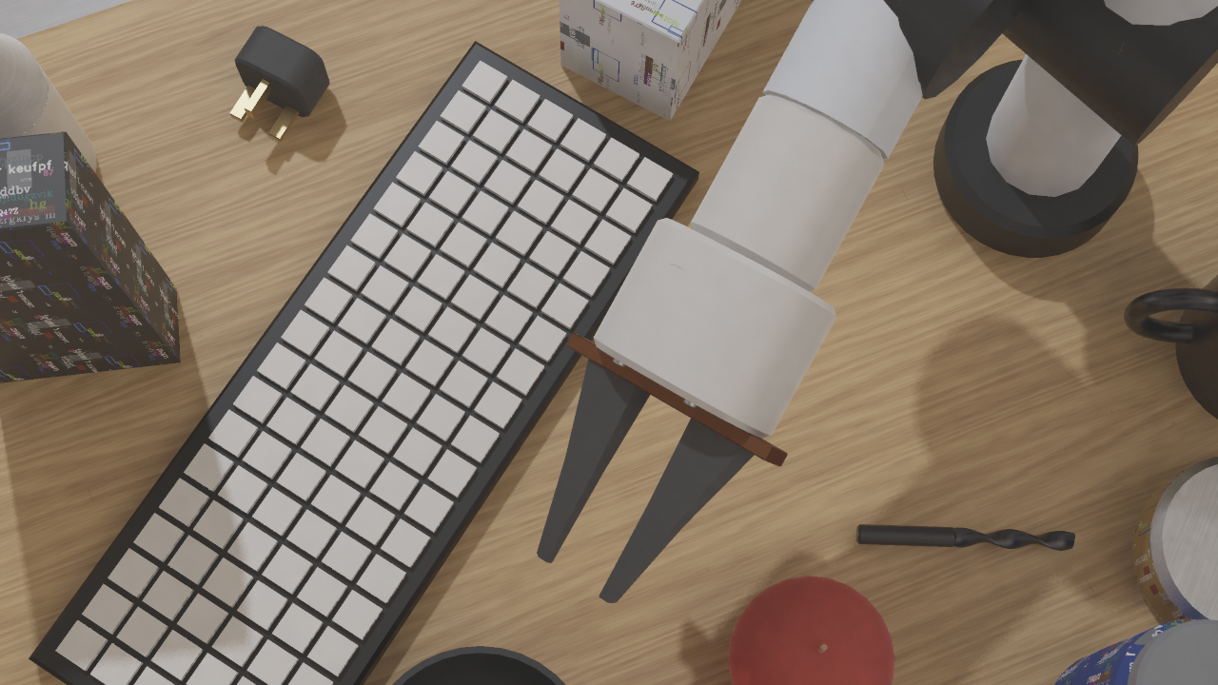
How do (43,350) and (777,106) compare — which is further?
(43,350)

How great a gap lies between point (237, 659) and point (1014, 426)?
372 mm

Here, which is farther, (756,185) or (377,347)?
(377,347)

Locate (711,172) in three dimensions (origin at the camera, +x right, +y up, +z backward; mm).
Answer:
(50, 83, -851)

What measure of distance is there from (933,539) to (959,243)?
149 millimetres

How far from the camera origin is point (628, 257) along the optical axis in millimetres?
823

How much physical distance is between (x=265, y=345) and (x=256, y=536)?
90mm

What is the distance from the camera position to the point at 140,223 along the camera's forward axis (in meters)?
0.84

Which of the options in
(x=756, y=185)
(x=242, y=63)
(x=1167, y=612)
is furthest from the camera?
(x=242, y=63)

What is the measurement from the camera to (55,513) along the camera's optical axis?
2.618 feet

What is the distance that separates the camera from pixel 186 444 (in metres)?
0.79

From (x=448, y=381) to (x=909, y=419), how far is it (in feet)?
0.71

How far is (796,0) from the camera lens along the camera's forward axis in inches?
34.61

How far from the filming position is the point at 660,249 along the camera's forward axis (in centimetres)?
65.3

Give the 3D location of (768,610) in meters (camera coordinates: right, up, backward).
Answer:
(0.068, -0.113, -0.734)

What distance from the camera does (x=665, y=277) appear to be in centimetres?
64.7

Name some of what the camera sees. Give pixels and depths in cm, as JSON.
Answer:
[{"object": "keyboard", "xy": [378, 399], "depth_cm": 80.1}, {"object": "plug", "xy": [279, 78], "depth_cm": 82.1}]

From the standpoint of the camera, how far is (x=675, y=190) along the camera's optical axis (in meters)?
0.83
